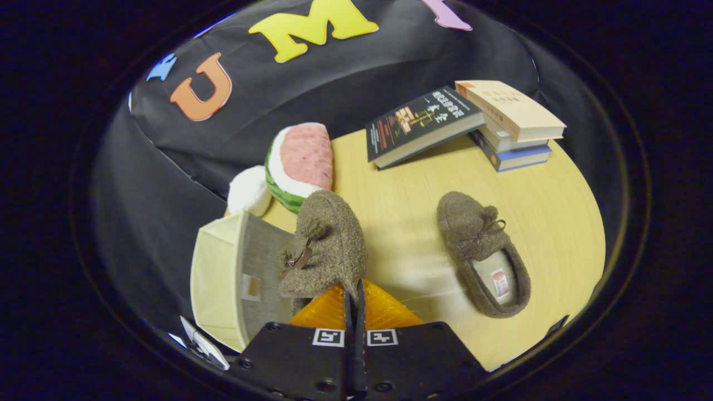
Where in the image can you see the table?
(557, 223)

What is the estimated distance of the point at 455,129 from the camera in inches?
10.61

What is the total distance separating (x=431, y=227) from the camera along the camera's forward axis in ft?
0.895

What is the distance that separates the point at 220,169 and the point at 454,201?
3.042ft

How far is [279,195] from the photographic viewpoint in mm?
315

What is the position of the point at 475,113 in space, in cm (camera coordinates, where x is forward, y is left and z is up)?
(23.4, -20.6, 18.6)

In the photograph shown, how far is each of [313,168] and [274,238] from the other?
167 mm

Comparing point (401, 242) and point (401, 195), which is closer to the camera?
point (401, 242)

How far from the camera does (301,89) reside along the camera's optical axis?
0.449 m

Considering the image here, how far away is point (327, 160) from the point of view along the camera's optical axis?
38.5 centimetres

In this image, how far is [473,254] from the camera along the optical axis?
19.0cm

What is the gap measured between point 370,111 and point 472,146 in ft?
1.230

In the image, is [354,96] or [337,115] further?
[337,115]

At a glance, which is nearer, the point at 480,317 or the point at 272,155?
the point at 480,317

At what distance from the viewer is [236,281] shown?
16.4 cm

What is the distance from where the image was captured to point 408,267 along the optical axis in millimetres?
246

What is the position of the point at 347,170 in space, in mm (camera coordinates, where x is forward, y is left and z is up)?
(433, 35, 92)

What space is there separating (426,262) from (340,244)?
0.544 feet
